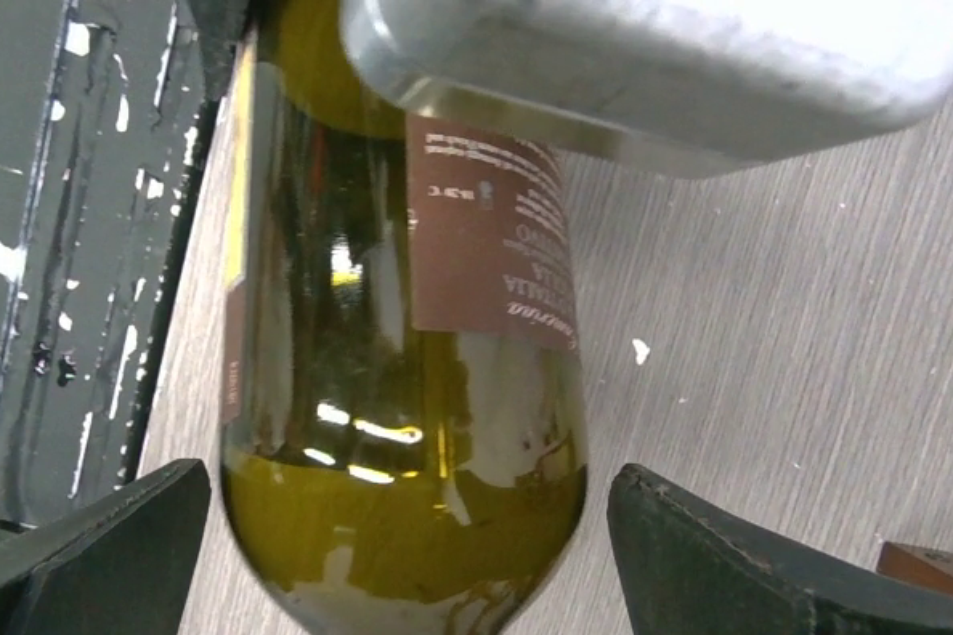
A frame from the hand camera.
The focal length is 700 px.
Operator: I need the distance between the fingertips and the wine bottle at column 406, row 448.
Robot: About 4.1 centimetres.
